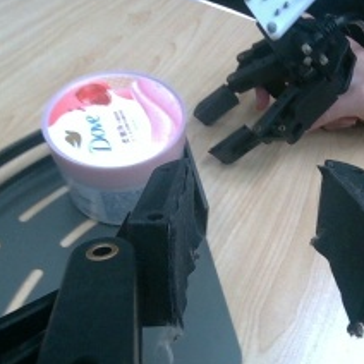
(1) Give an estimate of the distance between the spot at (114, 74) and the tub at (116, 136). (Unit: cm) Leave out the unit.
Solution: 6.5
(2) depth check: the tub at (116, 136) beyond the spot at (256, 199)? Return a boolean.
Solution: false
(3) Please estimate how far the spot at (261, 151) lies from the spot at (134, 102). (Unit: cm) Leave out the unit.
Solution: 13.1
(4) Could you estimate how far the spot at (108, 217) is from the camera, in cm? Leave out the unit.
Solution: 28.0
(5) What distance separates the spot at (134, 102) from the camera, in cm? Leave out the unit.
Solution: 26.9
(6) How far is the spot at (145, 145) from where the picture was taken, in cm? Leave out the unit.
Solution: 24.6
